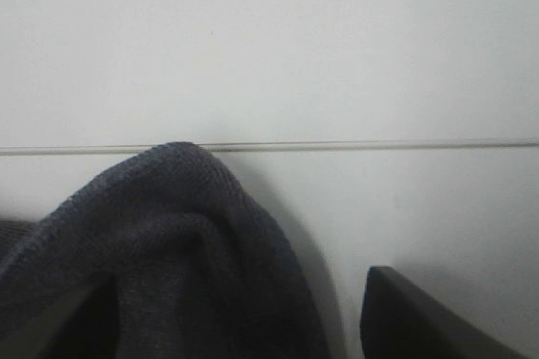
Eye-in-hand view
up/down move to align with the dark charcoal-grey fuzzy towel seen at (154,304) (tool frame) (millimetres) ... 12 down
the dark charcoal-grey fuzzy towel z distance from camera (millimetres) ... 139
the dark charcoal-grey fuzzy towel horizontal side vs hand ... left
